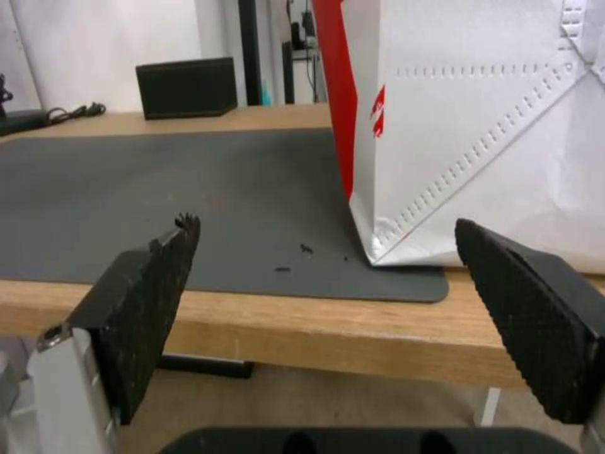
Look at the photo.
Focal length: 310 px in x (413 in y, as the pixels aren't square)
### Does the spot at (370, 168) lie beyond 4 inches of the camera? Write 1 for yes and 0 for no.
1

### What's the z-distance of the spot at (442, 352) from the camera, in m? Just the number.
0.196

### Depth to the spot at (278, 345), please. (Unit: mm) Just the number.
211

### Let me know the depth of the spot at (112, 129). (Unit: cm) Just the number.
68.5

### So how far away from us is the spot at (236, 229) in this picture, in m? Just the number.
0.291

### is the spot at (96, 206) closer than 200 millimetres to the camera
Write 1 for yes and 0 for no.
0

